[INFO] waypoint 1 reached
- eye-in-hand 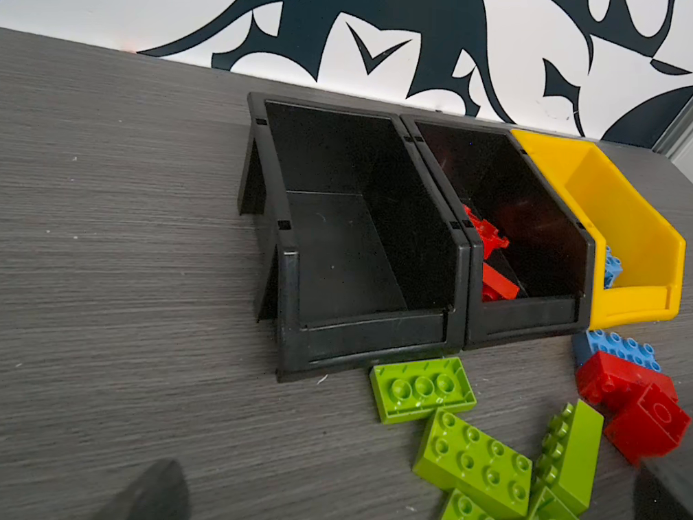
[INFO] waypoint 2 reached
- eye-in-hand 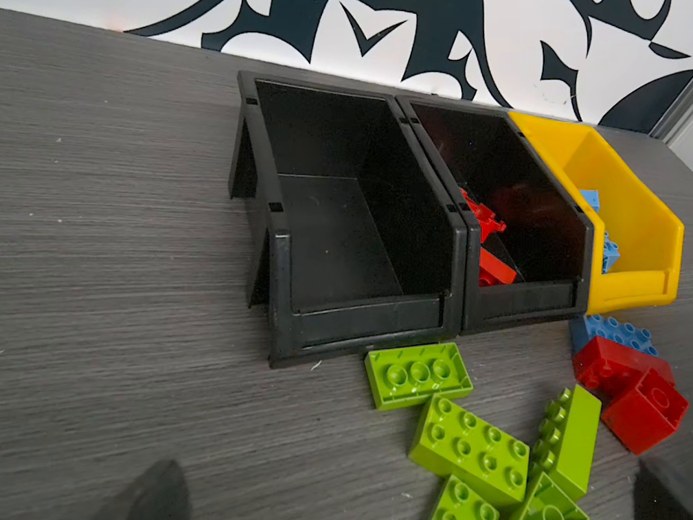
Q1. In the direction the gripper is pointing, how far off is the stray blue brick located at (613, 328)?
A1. 0.227 m.

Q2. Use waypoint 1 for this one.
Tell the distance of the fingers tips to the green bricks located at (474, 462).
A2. 0.189 m.

